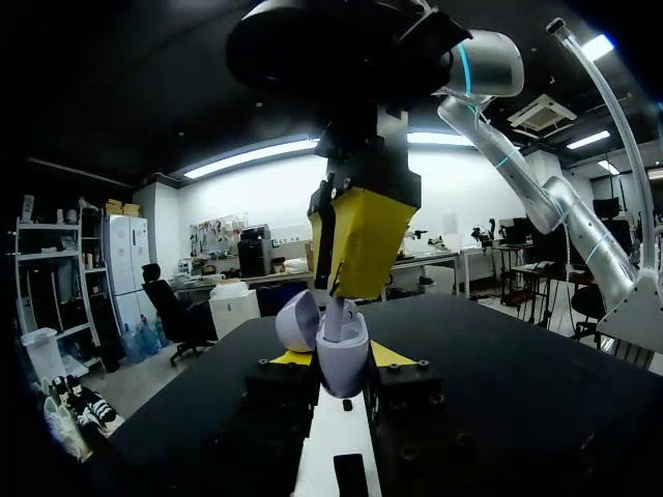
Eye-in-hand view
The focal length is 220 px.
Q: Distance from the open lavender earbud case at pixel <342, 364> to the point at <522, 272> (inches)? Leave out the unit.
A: 43.1
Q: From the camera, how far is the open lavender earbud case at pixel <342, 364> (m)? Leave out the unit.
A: 0.085
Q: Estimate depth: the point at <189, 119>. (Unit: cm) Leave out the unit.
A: 213.2
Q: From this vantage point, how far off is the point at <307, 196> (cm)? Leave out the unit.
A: 308.0
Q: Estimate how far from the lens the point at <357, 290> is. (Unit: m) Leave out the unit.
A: 0.078
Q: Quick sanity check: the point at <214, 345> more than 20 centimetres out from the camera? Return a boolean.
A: True
